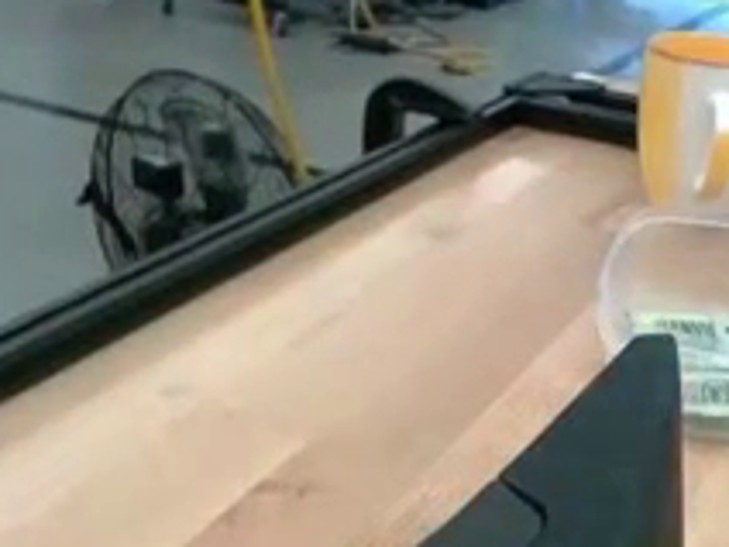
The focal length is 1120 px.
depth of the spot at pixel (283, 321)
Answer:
524 millimetres.
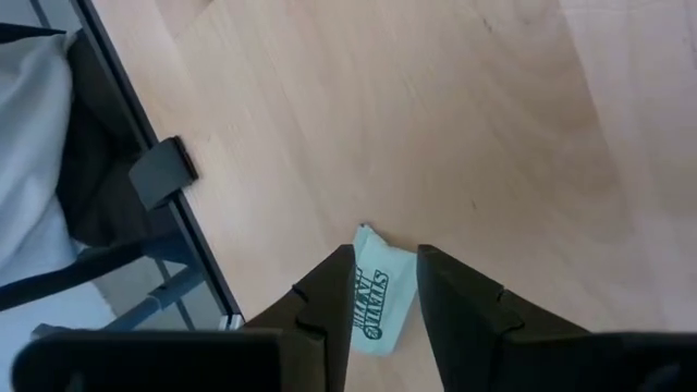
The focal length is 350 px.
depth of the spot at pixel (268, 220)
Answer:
164 millimetres.
